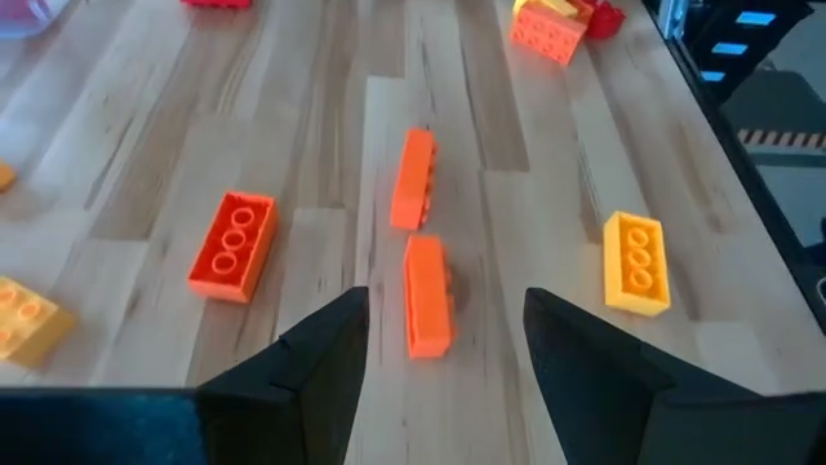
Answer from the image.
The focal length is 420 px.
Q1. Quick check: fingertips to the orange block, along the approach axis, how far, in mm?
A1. 111 mm forward.

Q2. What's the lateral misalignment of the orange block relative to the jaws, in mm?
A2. Just about 5 mm left.

